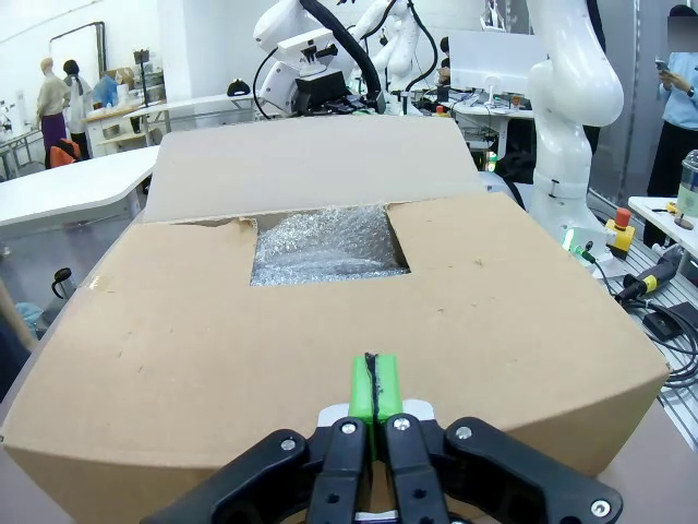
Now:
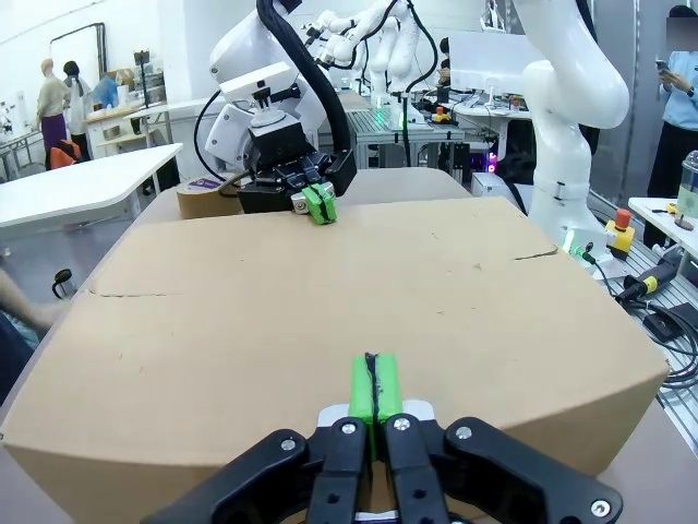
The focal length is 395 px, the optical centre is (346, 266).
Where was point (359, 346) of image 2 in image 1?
[359, 345]
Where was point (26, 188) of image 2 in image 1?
[25, 187]
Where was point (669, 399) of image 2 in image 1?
[668, 398]
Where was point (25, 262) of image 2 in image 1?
[25, 261]
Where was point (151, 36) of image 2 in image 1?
[150, 35]
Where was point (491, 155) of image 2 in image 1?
[491, 154]
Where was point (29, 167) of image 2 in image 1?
[29, 166]
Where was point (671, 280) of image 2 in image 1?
[670, 279]
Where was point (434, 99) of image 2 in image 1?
[434, 98]
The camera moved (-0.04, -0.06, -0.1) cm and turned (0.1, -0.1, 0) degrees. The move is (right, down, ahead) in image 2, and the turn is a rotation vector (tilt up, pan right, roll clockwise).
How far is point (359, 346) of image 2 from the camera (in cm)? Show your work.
In image 1: (359, 345)
Lens distortion: small
Without the rotation = (359, 345) rotated by (-0.1, 0.1, 0) degrees = (360, 346)
Shift in x = 360 - 359 = 1 px, too small to triangulate
Depth by eye ≈ 17.9 cm
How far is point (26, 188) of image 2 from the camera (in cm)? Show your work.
In image 1: (25, 187)
Lens distortion: too large to triangulate
Depth by eye ≈ 104.1 cm
